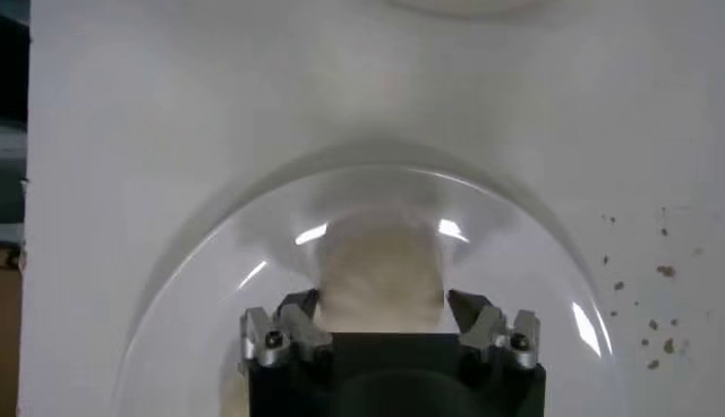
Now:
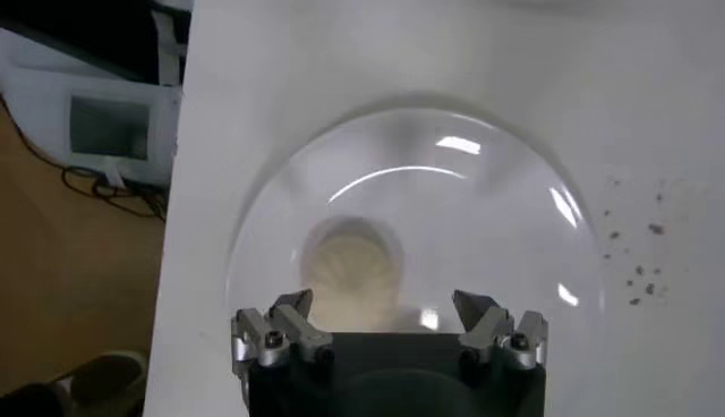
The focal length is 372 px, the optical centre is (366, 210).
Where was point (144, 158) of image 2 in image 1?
hidden
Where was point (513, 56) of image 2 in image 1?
[469, 79]
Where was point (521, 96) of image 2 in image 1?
[485, 129]
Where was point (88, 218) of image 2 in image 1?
[12, 291]
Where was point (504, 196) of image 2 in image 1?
[480, 261]
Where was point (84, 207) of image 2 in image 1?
[5, 280]
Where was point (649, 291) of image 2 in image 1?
[669, 349]
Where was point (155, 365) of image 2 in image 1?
out of view
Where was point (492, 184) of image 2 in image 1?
[462, 247]
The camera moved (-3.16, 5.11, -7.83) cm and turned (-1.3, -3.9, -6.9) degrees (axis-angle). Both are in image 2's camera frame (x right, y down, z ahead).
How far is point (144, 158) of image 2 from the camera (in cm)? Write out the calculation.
In image 1: hidden, so can't triangulate
Depth by eye ≈ 83.7 cm
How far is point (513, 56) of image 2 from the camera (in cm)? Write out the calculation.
In image 1: (469, 79)
Lens distortion: small
Corrected for the turn = (469, 79) rotated by (1.3, 3.9, 6.9) degrees = (514, 82)
Disparity in y = 82 − 56 = 26 px
Pixels from centre = 82 − 210 = -128 px
Depth = (focal length × move down − pixels from centre × move ahead) / disparity = (372 × 5.11 − (-128) × (-7.83)) / 26 = (1900.92 − 1002.24) / 26 = 898.68 / 26 = 34.6 cm
